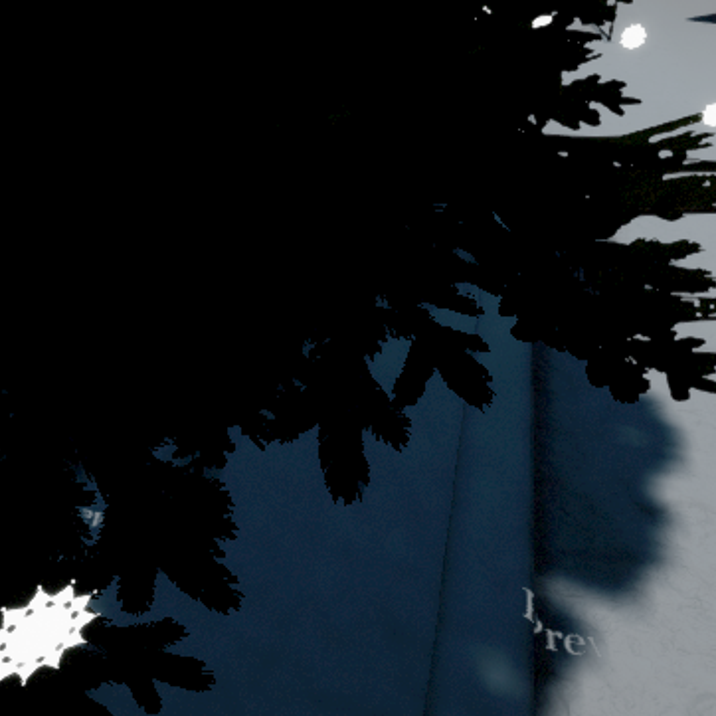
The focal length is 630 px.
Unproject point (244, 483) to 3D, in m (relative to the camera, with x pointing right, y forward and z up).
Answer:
(-0.62, 3.28, -0.66)

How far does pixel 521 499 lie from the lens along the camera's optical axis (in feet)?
10.4

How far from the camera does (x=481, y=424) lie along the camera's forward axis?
3.59 metres

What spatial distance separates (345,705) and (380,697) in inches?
5.4

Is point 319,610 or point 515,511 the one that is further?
point 515,511

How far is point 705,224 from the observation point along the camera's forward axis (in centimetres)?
609

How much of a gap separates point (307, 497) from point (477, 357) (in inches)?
59.8

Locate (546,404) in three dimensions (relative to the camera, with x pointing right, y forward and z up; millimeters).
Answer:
(1117, 4029, -282)

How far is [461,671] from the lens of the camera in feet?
8.16

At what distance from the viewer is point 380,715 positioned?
2376 mm

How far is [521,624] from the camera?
2646mm

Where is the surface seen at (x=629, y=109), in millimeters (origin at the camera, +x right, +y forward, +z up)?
(3722, 9212, 3479)

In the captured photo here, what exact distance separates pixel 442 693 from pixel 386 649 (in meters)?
0.27

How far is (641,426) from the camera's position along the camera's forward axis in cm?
387

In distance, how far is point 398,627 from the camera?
2665 mm

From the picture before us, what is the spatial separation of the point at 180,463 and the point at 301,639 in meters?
1.22

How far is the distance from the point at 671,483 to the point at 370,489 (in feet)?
5.15

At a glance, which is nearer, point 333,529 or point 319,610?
point 319,610

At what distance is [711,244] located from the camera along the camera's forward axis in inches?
227

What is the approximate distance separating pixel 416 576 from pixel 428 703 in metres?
0.54
